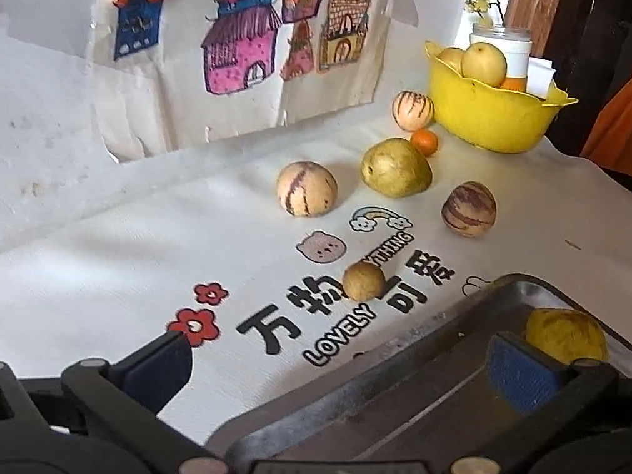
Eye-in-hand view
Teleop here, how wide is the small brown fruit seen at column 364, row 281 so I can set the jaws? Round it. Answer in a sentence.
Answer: The estimated width of the small brown fruit seen at column 364, row 281 is 0.03 m.
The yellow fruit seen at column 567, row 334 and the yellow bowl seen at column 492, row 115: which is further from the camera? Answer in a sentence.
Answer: Of the yellow fruit seen at column 567, row 334 and the yellow bowl seen at column 492, row 115, the one with the larger depth is the yellow bowl.
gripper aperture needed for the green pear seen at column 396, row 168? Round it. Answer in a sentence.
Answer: The true width of the green pear seen at column 396, row 168 is 0.06 m.
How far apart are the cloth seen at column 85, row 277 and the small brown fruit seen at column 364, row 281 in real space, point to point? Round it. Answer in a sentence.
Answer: A string stretched from the cloth seen at column 85, row 277 to the small brown fruit seen at column 364, row 281 would measure 0.19 m.
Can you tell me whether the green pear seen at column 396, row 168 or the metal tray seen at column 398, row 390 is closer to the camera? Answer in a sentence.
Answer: Looking at the green pear seen at column 396, row 168 and the metal tray seen at column 398, row 390, the camera sits closer to the metal tray.
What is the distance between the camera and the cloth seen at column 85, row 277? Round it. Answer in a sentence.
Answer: In camera coordinates, the cloth seen at column 85, row 277 has a depth of 0.27 m.
